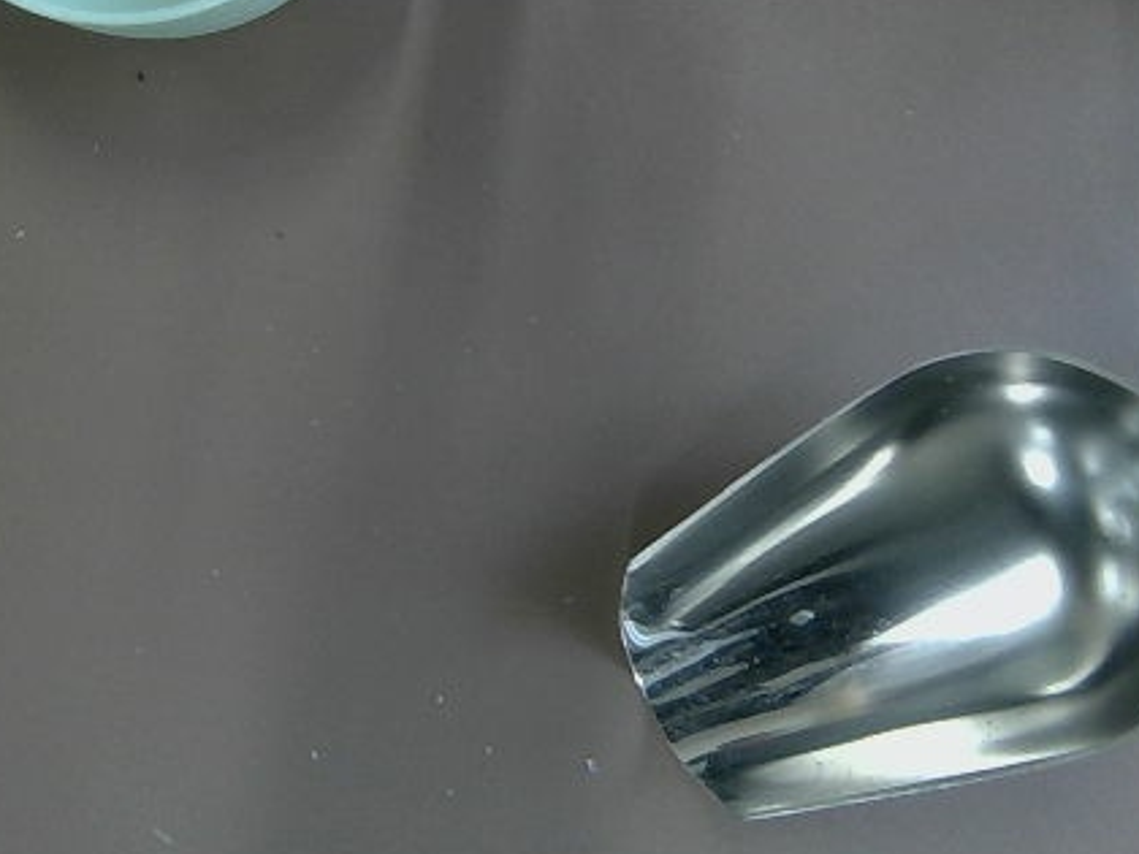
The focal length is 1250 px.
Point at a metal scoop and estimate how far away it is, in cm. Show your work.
Location: (923, 581)
Edges: (997, 353), (1096, 747)
Apparent size = sqrt((1096 - 997)**2 + (747 - 353)**2) = 406 px
Physical size ~ 9.6 cm
Depth = focal length * physical size / apparent size = 1250 * 9.6 / 406 = 29.6 cm
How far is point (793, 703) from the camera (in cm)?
31.4
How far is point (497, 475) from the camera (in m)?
0.348
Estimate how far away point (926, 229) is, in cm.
34.7
